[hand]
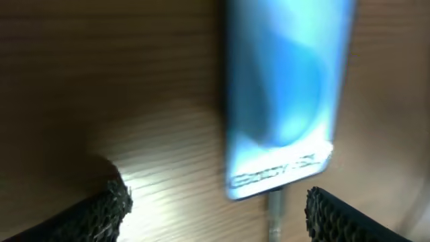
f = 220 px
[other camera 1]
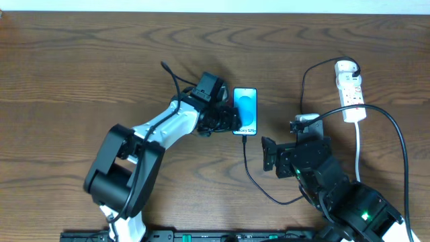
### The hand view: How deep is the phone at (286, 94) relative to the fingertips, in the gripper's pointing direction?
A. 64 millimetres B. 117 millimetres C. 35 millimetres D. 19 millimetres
C

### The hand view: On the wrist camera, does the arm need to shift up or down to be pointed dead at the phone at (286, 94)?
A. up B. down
A

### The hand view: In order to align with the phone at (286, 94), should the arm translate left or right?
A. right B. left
A

